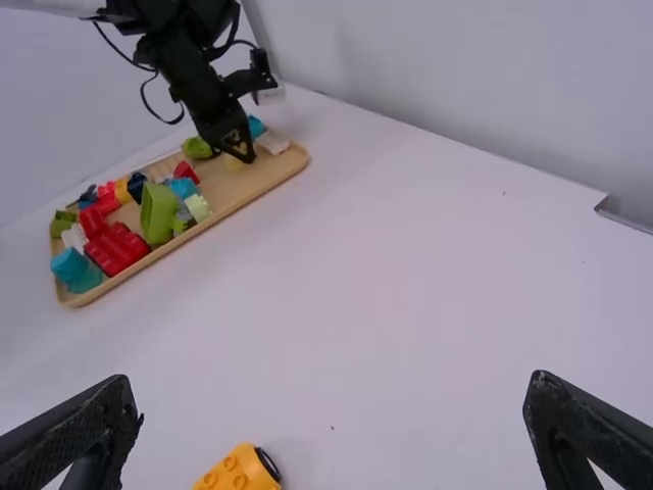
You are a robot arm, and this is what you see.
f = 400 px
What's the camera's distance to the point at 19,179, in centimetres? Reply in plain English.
Along the camera's viewing axis, the point at 19,179 is 67 cm out.
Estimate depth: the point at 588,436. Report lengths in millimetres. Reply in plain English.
The point at 588,436 appears at a camera distance of 72 mm.
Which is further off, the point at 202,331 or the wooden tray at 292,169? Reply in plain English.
Comparing how far the point at 202,331 and the wooden tray at 292,169 are from the camera, the farther is the wooden tray at 292,169.
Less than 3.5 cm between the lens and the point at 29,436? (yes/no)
no
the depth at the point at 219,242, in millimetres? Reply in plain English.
The point at 219,242 sits 498 mm from the camera.
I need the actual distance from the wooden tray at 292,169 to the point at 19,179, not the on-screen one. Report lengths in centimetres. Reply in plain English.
The distance of the wooden tray at 292,169 from the point at 19,179 is about 49 cm.
